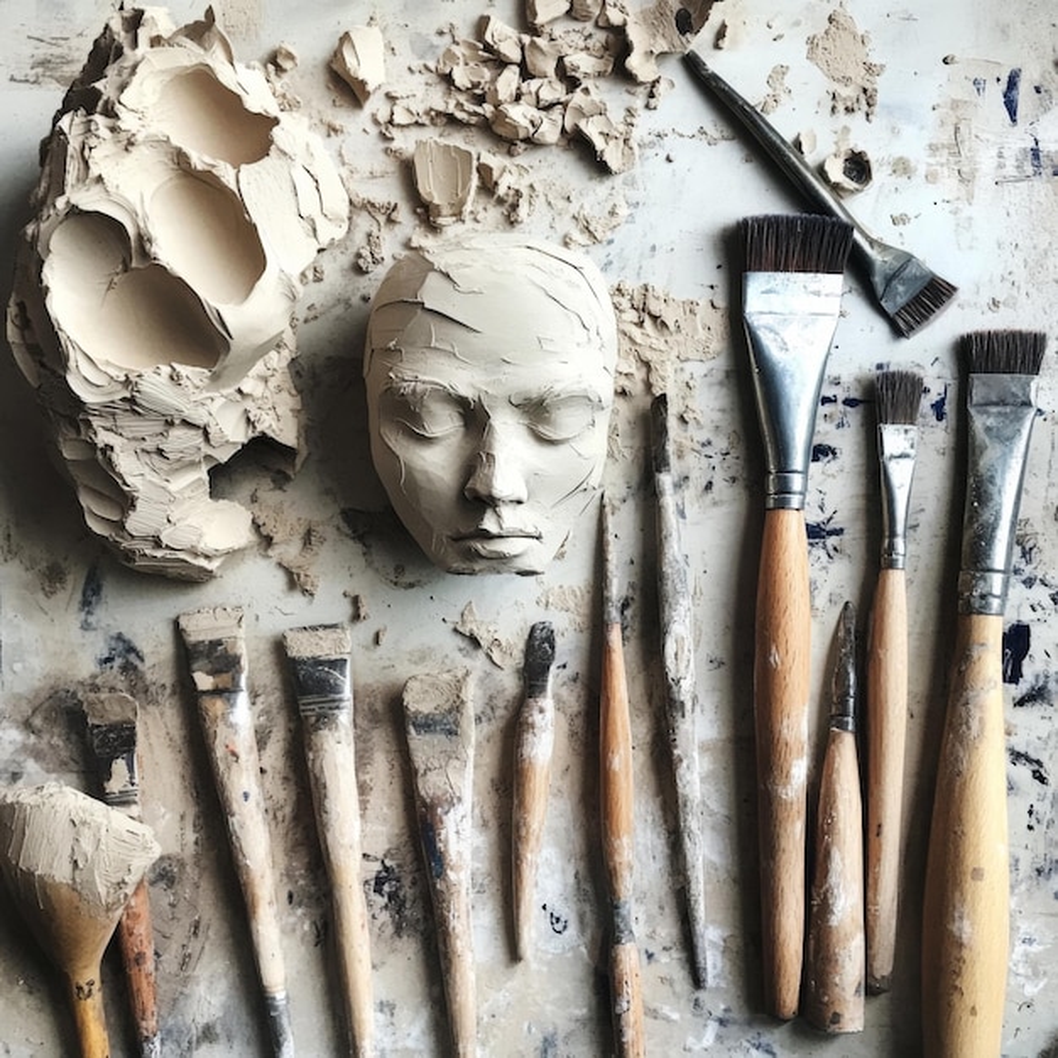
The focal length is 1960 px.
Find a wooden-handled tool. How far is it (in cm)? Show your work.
Pixel: (337, 808)
Opposite edges: (316, 626), (364, 1055)
Apparent span = √((364 - 316)² + (1055 - 626)²) = 432 px
Physical span ≈ 13.1 cm
Distance = focal length · physical span / apparent span = 1960 · 13.1 / 432 = 59.4 cm
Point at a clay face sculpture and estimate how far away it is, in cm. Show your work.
Pixel: (490, 398)
Opposite edges: (487, 570), (494, 235)
Apparent span = √((494 - 487)² + (570 - 235)²) = 335 px
Physical span ≈ 9.6 cm
Distance = focal length · physical span / apparent span = 1960 · 9.6 / 335 = 56.2 cm
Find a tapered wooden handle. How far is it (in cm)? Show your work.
Pixel: (785, 749)
Opposite edges: (785, 511), (785, 1018)
Apparent span = 1018 - 511 = 507 px
Physical span ≈ 15.3 cm
Distance = focal length · physical span / apparent span = 1960 · 15.3 / 507 = 59.1 cm
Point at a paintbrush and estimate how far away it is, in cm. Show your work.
Pixel: (783, 575)
Opposite edges: (776, 1014), (790, 217)
Apparent span = √((790 - 776)² + (1014 - 217)²) = 797 px
Physical span ≈ 24.3 cm
Distance = focal length · physical span / apparent span = 1960 · 24.3 / 797 = 59.8 cm
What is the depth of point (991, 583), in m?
0.59
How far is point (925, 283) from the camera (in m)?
0.61
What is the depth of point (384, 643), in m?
0.61
